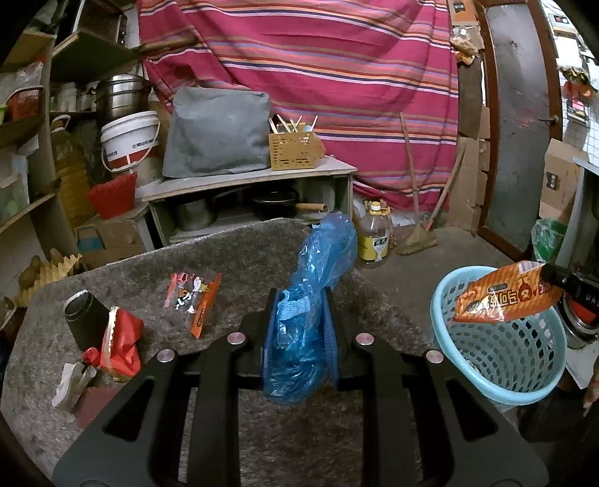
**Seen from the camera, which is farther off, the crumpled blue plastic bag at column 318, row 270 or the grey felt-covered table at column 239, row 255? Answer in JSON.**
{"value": "grey felt-covered table"}

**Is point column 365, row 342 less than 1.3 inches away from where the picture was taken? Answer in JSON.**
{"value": false}

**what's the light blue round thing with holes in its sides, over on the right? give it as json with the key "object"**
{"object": "plastic basket"}

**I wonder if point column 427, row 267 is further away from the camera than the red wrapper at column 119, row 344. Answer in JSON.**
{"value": true}

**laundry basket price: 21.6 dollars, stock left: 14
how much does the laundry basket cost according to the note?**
the laundry basket costs 21.6 dollars.

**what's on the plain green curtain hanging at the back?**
it's not plain green, it's pink with stripes

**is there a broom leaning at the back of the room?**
yes, there is

